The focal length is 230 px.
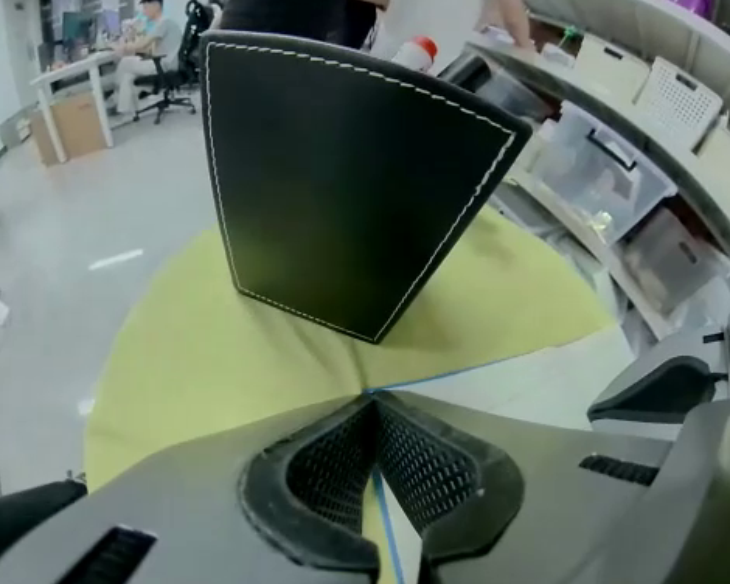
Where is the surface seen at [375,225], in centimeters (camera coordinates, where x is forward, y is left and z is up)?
(7.3, -0.3, 2.1)

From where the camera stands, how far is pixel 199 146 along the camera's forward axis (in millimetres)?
1383

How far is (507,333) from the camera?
168 mm

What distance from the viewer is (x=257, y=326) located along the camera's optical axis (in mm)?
121

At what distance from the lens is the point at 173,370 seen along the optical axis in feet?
0.313

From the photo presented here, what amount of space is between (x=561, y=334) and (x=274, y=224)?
25.4 cm

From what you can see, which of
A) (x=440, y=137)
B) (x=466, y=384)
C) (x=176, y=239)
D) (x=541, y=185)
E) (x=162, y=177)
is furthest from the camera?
(x=162, y=177)

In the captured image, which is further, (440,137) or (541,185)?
(541,185)

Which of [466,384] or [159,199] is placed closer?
[466,384]

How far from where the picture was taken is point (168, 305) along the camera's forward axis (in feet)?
0.364

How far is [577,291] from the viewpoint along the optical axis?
0.241 meters

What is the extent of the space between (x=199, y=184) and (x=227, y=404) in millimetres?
1575

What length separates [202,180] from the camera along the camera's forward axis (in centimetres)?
117.8

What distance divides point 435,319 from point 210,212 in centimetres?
132.3

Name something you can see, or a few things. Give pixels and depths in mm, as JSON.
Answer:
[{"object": "notebook", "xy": [348, 193], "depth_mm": 65}]

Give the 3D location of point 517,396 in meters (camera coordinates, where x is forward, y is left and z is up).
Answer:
(0.135, -0.102, -0.072)

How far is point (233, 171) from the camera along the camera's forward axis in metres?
0.066

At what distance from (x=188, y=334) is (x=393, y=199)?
0.121m
